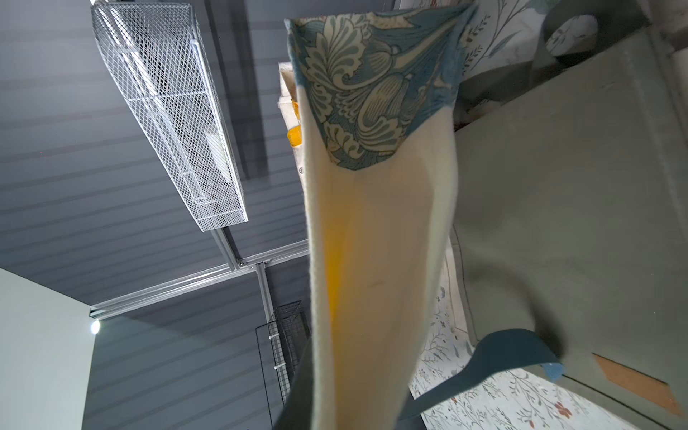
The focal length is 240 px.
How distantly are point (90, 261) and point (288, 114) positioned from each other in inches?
26.25

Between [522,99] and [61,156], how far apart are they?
71.3 centimetres

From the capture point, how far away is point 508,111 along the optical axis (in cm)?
23.4

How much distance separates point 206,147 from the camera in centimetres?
44.3

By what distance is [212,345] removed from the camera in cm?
84.1

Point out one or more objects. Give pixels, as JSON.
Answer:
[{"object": "cloth", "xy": [372, 260]}]

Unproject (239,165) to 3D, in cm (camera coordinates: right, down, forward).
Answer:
(-24.2, -10.9, 61.7)

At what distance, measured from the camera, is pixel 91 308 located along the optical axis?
0.810m

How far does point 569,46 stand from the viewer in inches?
8.20

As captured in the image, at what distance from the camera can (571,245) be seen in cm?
22.7

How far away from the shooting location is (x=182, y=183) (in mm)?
488

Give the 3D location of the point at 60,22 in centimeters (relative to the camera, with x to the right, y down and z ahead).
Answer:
(-37.4, -24.0, 32.8)

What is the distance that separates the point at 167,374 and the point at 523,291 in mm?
999

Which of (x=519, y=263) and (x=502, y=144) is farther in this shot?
(x=519, y=263)

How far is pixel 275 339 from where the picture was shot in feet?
2.762

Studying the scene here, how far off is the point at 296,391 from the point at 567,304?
1.012ft

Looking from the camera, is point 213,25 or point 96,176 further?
point 96,176

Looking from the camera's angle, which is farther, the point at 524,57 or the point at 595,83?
the point at 524,57
